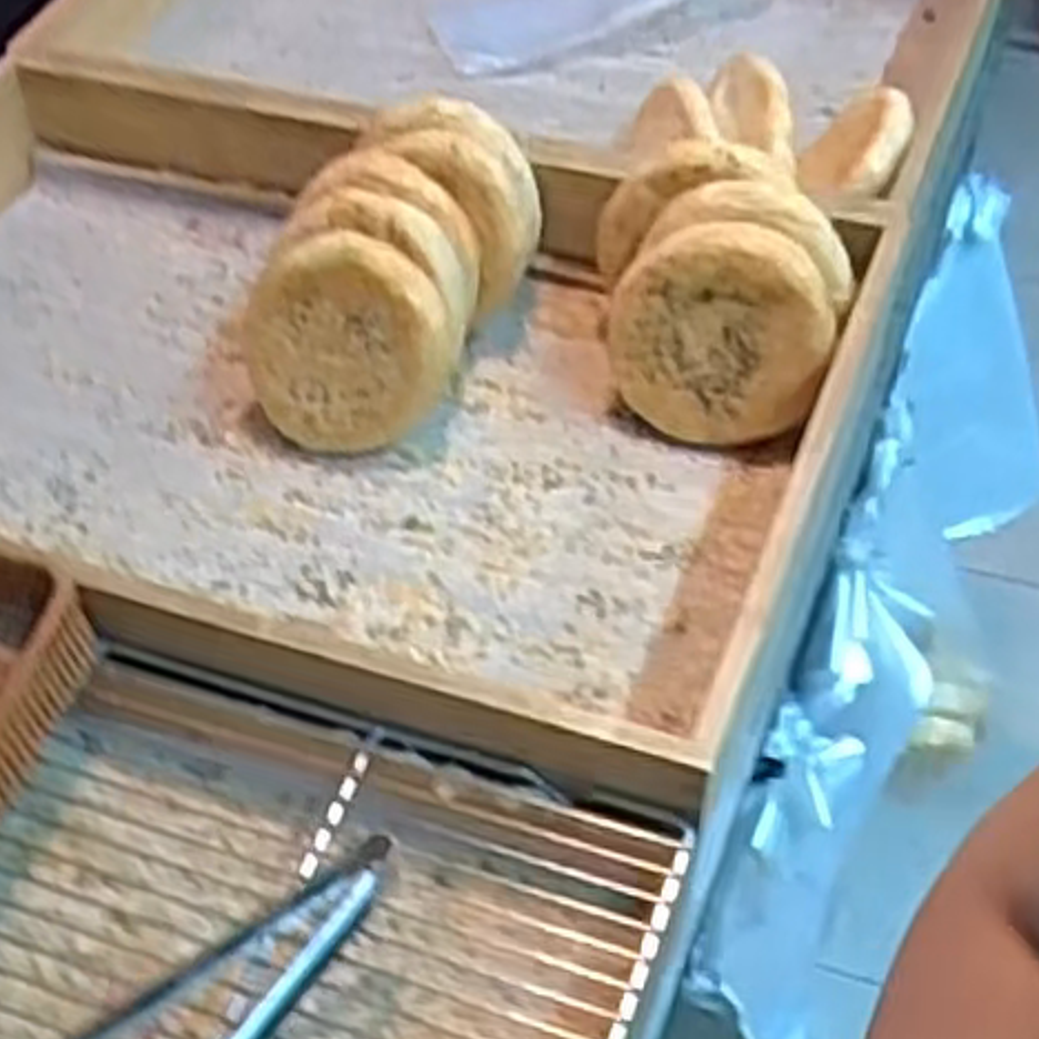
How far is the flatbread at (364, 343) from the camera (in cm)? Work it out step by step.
Opposite edges: (346, 230), (346, 458)
Real size: about 12.8 cm
Size in pixels = 458 - 230 = 228 px
Focal length: about 1460 px
Depth = focal length * real size / size in pixels = 1460 * 12.8 / 228 = 82.0 cm
